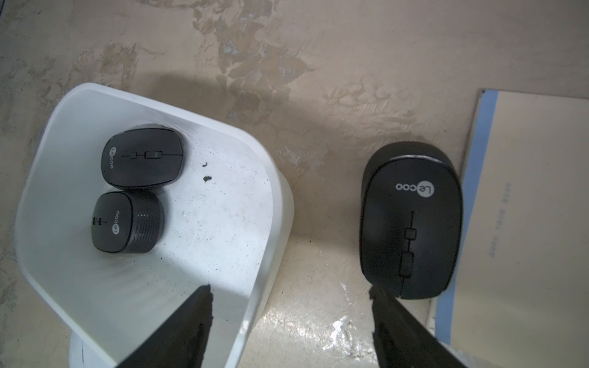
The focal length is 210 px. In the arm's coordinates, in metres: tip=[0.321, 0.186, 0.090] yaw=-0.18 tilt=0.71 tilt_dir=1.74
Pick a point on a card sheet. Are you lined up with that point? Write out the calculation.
Card sheet: pixel (525, 207)
Where the gripper would land if it went straight down: (319, 268)
Offset right in the image ≈ 0.133 m
Offset up in the image ≈ 0.044 m
Image right, in the arm's axes = (cos(yaw), sin(yaw)) = (cos(-0.18), sin(-0.18)) = (0.984, -0.179)
Image up, in the arm's axes = (-sin(yaw), cos(yaw)) = (0.179, 0.984)
Move = offset right × image right + offset up × image up = 0.133 × (0.984, -0.179) + 0.044 × (0.179, 0.984) = (0.139, 0.019) m
New position = tip + move = (0.321, 0.186) + (0.139, 0.019) = (0.460, 0.205) m
Distance to move = √(0.139² + 0.019²) = 0.140 m
Lined up (within 0.02 m)? 0.140 ≥ 0.02, so no
